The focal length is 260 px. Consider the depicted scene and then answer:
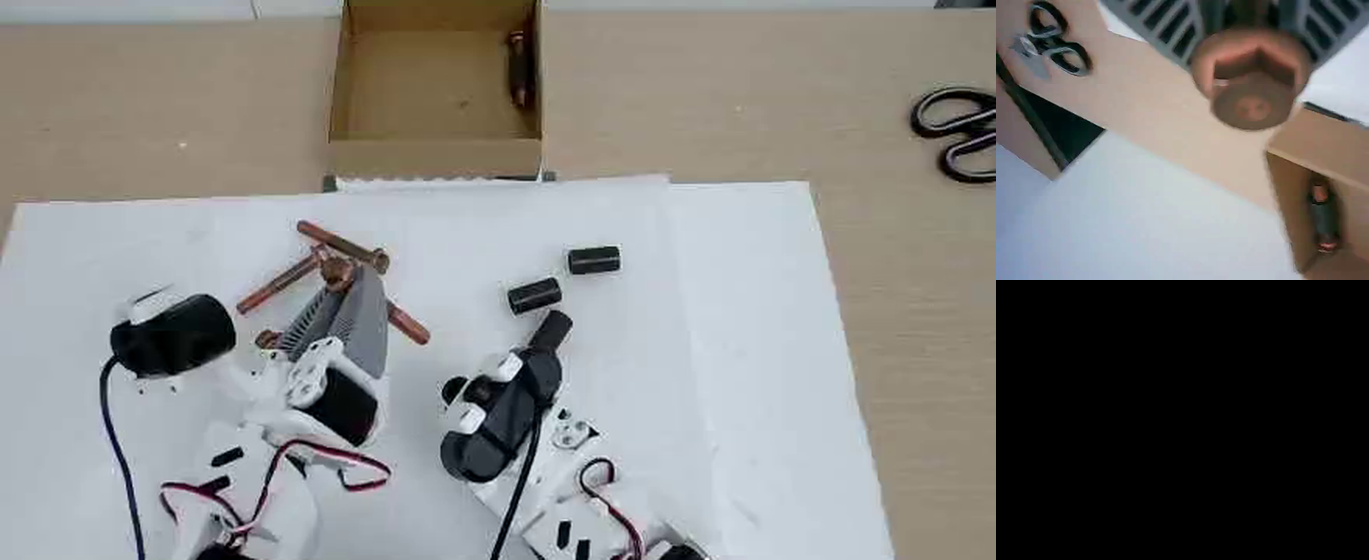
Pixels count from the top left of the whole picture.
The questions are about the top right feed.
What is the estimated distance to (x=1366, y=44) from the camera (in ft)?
0.264

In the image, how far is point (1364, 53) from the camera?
82mm

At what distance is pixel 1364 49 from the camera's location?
8.1 cm

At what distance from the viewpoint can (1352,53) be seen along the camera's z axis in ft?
0.277

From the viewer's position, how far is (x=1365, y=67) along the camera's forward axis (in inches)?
3.29
